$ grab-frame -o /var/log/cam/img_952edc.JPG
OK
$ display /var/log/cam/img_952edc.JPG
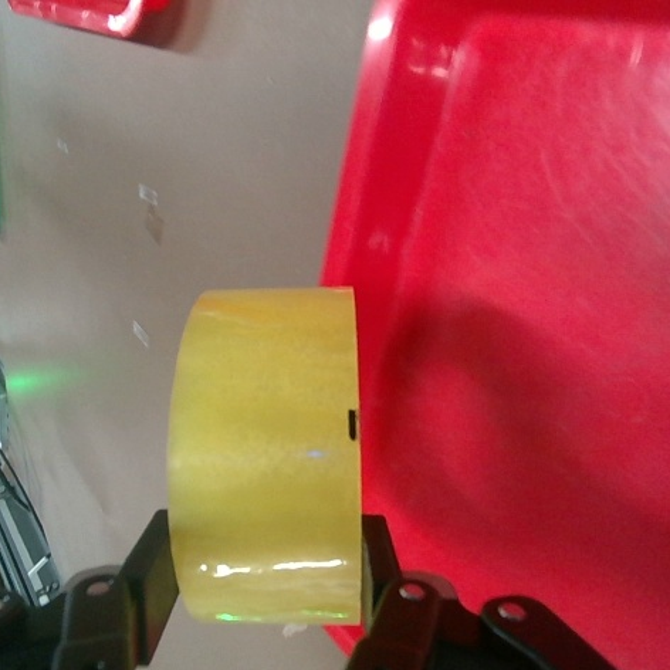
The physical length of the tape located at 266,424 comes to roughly 0.094 m.
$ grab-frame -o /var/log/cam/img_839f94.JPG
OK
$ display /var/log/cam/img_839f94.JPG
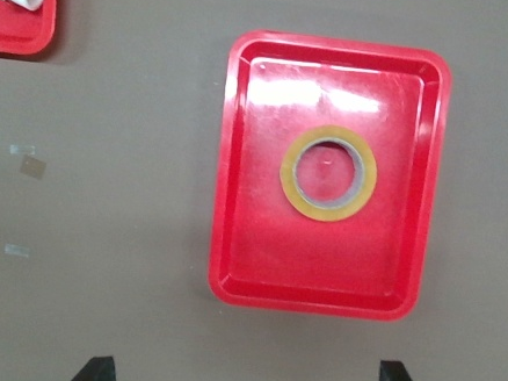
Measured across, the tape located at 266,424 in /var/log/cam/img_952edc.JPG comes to 0.047 m.
